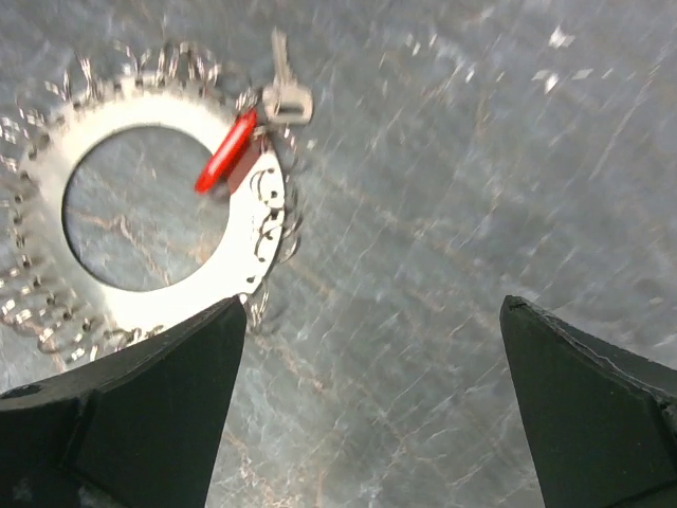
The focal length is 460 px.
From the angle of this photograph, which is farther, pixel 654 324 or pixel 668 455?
pixel 654 324

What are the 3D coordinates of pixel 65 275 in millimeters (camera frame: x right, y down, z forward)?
(-136, 11, 240)

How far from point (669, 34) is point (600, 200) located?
9.8cm

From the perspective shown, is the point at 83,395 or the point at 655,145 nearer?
the point at 83,395

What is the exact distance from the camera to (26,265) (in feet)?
0.795

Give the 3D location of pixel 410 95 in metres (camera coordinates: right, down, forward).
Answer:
(0.038, -0.082, 0.234)

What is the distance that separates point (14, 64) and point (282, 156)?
15.2 centimetres

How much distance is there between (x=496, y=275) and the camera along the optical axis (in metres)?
0.221

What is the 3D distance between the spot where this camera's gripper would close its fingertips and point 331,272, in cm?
8.1

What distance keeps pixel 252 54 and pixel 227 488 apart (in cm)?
21.8

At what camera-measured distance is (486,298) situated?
0.220m

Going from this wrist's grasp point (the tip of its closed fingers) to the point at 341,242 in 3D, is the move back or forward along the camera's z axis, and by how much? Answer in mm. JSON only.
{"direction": "forward", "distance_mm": 80}

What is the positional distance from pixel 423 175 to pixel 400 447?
134 mm

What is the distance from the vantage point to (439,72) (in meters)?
0.234

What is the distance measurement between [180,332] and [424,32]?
0.201 meters

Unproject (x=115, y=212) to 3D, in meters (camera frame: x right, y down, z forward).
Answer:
(-0.112, -0.021, 0.241)

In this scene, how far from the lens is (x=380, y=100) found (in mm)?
235

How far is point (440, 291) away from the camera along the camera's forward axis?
22.3 cm

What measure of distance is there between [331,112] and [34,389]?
7.38 inches

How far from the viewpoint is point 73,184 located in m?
0.245

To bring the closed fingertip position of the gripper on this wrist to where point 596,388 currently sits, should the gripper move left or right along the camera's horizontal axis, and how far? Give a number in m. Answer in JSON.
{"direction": "right", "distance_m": 0.038}

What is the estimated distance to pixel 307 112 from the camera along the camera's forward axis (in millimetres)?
237

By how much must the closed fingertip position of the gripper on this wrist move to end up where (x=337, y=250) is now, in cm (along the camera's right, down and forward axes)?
(-1.1, -1.9, 8.0)

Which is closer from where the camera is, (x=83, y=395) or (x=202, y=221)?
(x=83, y=395)

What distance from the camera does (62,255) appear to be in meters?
0.241
